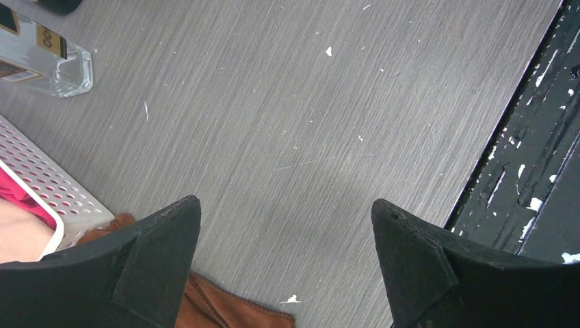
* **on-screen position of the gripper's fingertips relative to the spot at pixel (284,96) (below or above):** below
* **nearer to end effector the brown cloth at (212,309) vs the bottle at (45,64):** the brown cloth
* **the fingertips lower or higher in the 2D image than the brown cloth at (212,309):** higher
